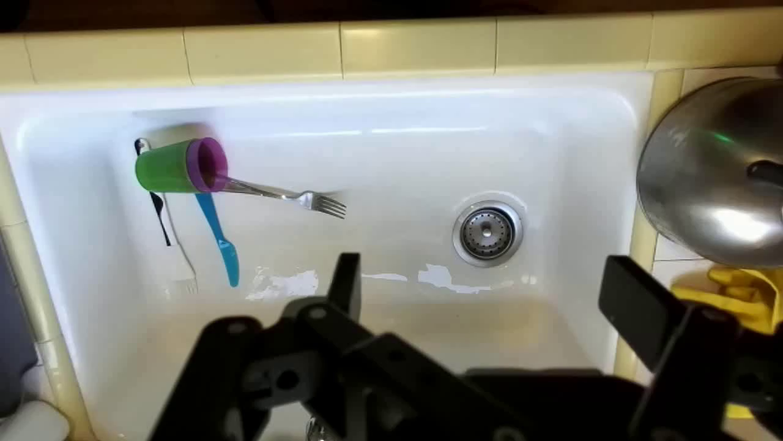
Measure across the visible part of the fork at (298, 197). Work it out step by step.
Physical size ≈ 18.1 cm
Edge pixels: (227, 181), (345, 209)
Size in the image = sqrt((345 - 227)^2 + (209 - 181)^2) = 121 px
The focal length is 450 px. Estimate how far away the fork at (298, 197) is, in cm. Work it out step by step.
Distance = focal length * physical size / size in the image = 450 * 18.1 / 121 = 67.3 cm
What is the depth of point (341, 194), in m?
0.69
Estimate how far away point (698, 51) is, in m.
0.47
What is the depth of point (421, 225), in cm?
70.8
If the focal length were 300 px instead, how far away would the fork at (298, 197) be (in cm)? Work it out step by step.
Distance = focal length * physical size / size in the image = 300 * 18.1 / 121 = 44.9 cm
